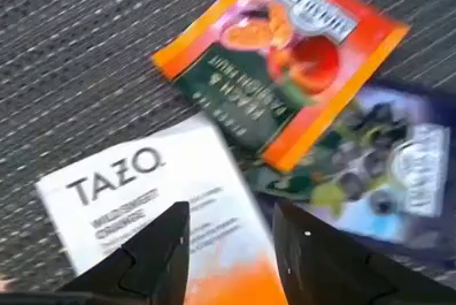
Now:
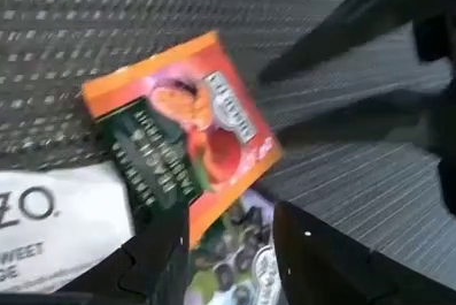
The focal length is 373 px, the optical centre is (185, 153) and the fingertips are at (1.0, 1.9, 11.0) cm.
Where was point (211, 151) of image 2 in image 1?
[300, 64]
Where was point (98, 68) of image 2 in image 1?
[171, 36]
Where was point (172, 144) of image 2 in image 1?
[252, 73]
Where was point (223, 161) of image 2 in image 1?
[318, 69]
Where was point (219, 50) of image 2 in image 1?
out of view
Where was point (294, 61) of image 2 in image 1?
out of view
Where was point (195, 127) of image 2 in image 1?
[274, 47]
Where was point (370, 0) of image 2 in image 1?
out of view
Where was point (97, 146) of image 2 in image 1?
[188, 101]
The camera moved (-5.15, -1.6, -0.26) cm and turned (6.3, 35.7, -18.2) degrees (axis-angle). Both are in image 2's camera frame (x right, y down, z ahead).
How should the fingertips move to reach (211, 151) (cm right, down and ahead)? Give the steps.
Match in image 1: (300, 64)
Lens distortion: small
Corrected for the turn = (300, 64) rotated by (-6.3, -35.7, 18.2) degrees = (79, 110)
Shift in x = 79 - 211 = -132 px
Pixels from centre = 79 - 185 = -106 px
Depth = (focal length * move right - pixels from centre * move ahead) / shift = (373 * (-5.15) - (-106) * (-0.26)) / (-132) = (-1920.95 - 27.56) / (-132) = -1948.51 / (-132) = 14.8 cm
Right of the camera = (x - centre x) * depth / focal length = (211 - 185) * 14.8 / 373 = 1.0 cm
Down from the camera = (y - centre y) * depth / focal length = (151 - 153) * 14.8 / 373 = -0.1 cm
Offset = (right, down, depth) - fingertips = (1.0, -0.1, 14.8) - (1.0, 1.9, 11.0) = (0.0, -2.0, 3.8) cm
Between the fingers? no
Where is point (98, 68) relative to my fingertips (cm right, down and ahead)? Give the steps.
Match in image 1: (171, 36)
Lens distortion: small
Corrected for the turn = (171, 36) rotated by (-6.3, -35.7, 18.2) degrees = (-51, 20)
Shift in x = -51 - 98 = -149 px
Pixels from centre = -51 - 185 = -236 px
Depth = (focal length * move right - pixels from centre * move ahead) / shift = (373 * (-5.15) - (-236) * (-0.26)) / (-149) = (-1920.95 - 61.36) / (-149) = -1982.31 / (-149) = 13.3 cm
Right of the camera = (x - centre x) * depth / focal length = (98 - 185) * 13.3 / 373 = -3.1 cm
Down from the camera = (y - centre y) * depth / focal length = (68 - 153) * 13.3 / 373 = -3.0 cm
Offset = (right, down, depth) - fingertips = (-3.1, -3.0, 13.3) - (1.0, 1.9, 11.0) = (-4.1, -4.9, 2.3) cm
Between the fingers? no
